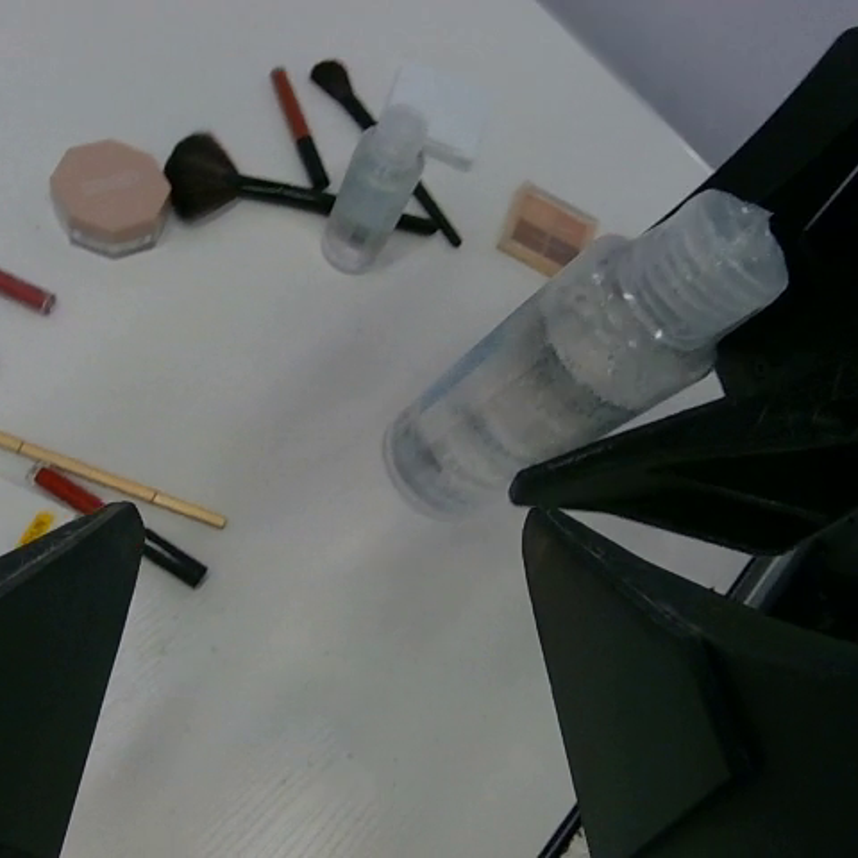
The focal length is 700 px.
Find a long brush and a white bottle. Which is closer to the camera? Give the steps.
Long brush: at (208, 183), depth ≈ 44.1 cm
White bottle: at (386, 165), depth ≈ 38.1 cm
Depths: 38.1 < 44.1
Answer: white bottle
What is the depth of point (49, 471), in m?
0.357
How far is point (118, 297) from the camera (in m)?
0.410
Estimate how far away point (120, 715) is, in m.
0.331
